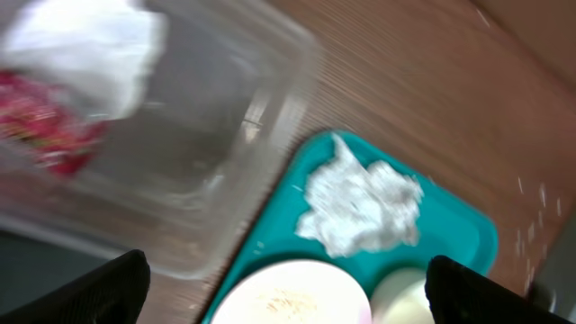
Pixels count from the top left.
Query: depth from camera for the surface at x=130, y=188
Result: 27.4 centimeters
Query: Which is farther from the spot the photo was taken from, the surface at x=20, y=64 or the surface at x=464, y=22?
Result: the surface at x=464, y=22
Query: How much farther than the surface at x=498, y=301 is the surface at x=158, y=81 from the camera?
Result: 19.8 centimeters
